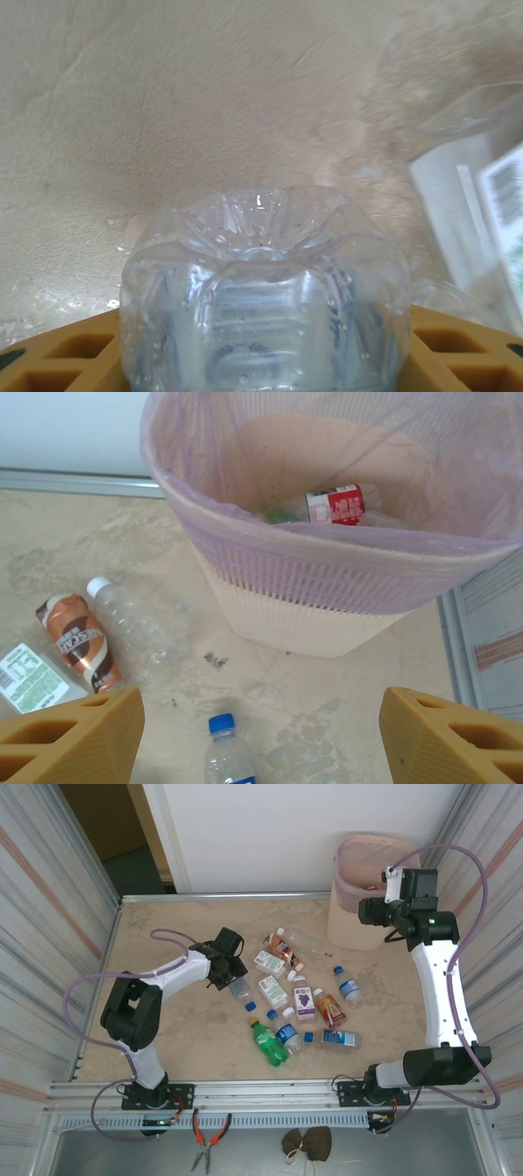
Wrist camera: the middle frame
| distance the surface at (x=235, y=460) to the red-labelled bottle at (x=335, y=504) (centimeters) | 12.9 |
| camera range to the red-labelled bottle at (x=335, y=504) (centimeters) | 38.6 |
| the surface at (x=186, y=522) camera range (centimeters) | 18.5 |
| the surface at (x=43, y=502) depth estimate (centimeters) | 54.9 |
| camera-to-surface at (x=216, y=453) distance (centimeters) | 30.7 |
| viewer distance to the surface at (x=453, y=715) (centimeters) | 7.3 |
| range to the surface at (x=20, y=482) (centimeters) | 57.1 |
